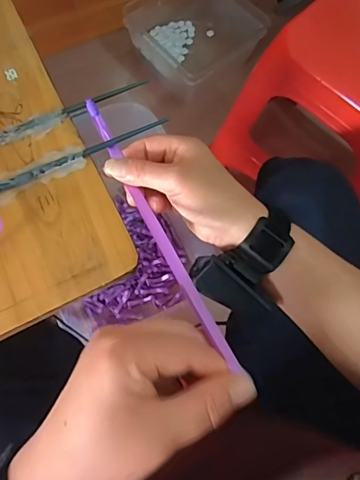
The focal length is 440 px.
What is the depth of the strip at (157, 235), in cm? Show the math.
Opposite edges: (85, 100), (236, 373)
True span ≈ 24.4 cm
Span in pixels = √((236 - 85)² + (373 - 100)²) = 312 px
Distance from the camera = focal length · true span / span in pixels = 440 · 24.4 / 312 = 34.4 cm
